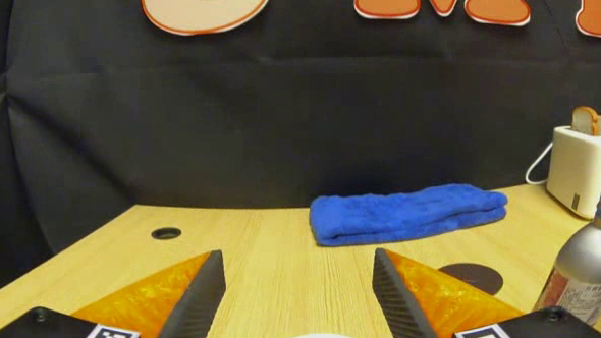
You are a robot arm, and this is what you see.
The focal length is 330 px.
Q: Camera-to-wood table seen at (272, 257) range? Round it.
A: It's about 48 centimeters away.
Q: distance from camera to the spot at (455, 53)? Round it.
A: The camera is 50 centimeters from the spot at (455, 53).
Q: Say the depth of the spot at (467, 122). Round it.
A: Depth: 56 centimeters.
